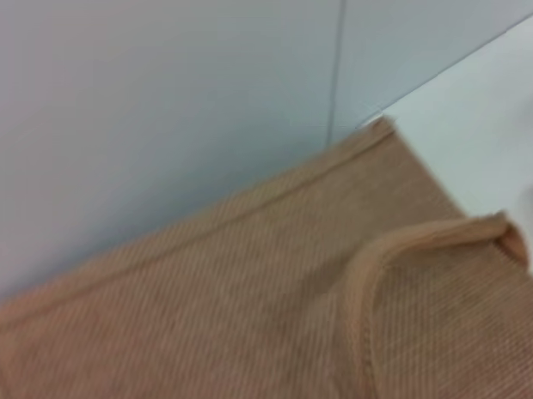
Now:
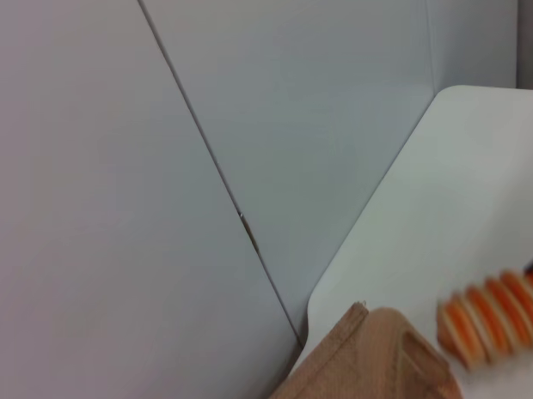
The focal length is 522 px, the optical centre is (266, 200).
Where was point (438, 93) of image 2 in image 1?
out of view
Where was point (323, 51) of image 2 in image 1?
out of view
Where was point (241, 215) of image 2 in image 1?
out of view
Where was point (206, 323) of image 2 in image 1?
[222, 53]
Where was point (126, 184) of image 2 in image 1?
out of view
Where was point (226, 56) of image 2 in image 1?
out of view
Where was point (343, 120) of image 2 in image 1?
out of view
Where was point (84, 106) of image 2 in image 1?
out of view
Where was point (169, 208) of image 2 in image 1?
out of view
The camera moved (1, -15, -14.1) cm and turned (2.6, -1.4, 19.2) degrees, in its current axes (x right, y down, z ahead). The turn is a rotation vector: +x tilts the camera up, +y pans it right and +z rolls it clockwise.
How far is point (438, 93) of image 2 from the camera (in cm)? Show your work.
Match in image 1: out of view, so can't triangulate
Estimated depth ≈ 72.6 cm
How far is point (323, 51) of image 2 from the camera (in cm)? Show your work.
Match in image 1: out of view, so can't triangulate
Estimated depth ≈ 47.6 cm
